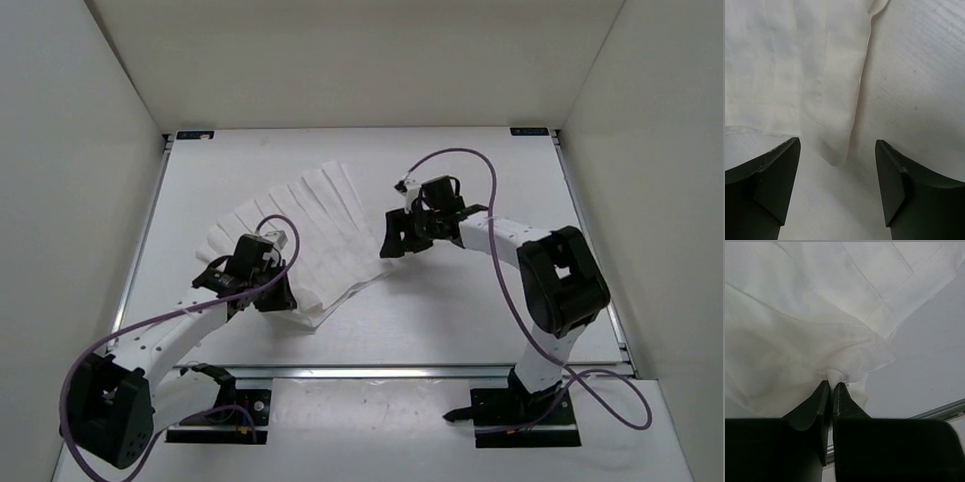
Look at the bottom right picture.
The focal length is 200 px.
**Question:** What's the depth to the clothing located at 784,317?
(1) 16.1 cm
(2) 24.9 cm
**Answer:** 1

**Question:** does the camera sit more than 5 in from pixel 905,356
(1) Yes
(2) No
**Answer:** 1

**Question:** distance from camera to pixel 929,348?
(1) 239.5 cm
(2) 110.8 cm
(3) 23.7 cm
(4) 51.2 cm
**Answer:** 3

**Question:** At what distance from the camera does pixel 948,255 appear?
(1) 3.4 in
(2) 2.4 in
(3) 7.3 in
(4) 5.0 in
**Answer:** 3

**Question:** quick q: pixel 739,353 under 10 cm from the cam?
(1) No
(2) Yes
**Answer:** 1

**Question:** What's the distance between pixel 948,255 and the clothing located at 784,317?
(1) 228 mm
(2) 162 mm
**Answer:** 2

